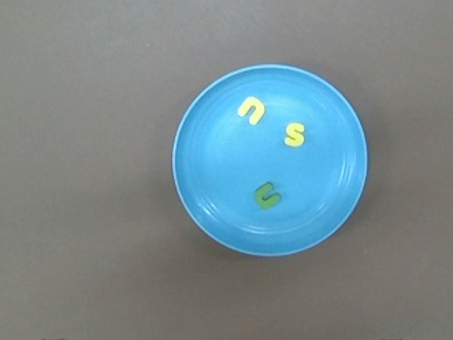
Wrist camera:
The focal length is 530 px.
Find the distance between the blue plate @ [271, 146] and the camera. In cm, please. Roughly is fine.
Estimated at 55 cm.

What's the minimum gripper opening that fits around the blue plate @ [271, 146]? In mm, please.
About 196 mm across.

